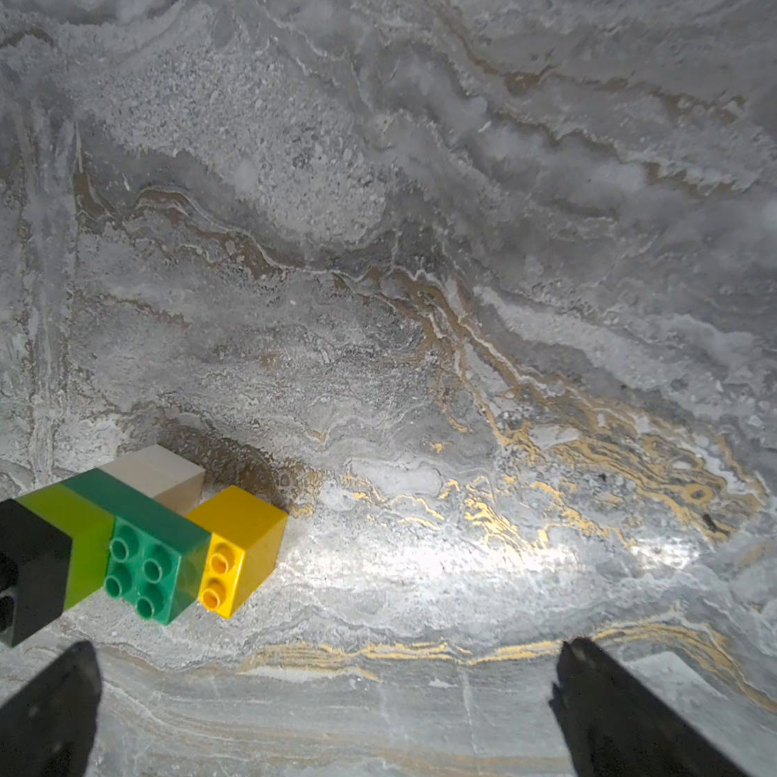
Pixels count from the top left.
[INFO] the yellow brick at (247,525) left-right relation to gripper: left
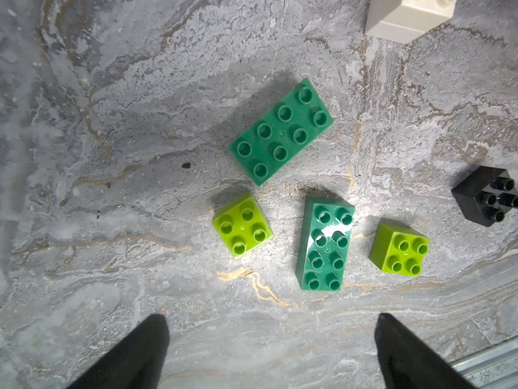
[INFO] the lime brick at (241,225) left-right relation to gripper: left
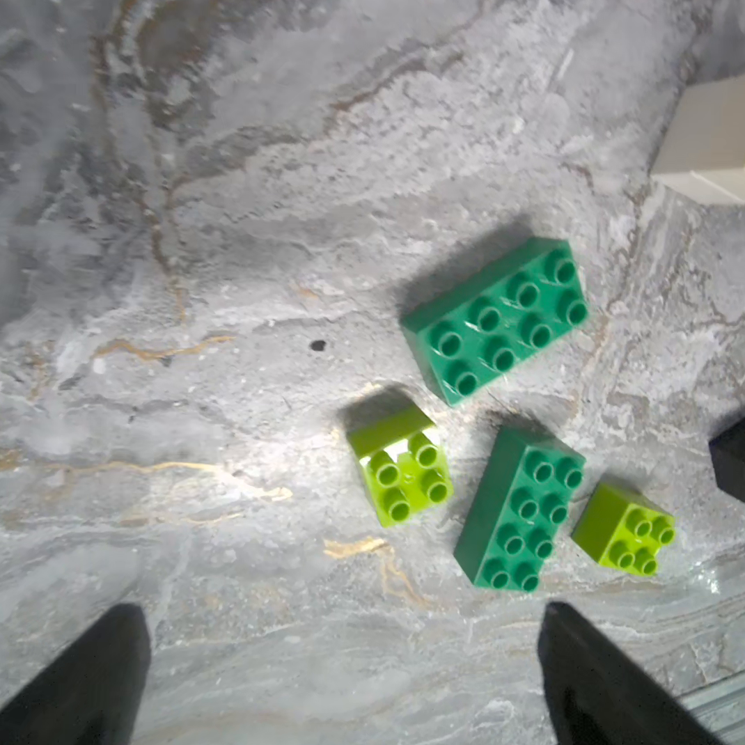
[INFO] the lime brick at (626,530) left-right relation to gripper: right
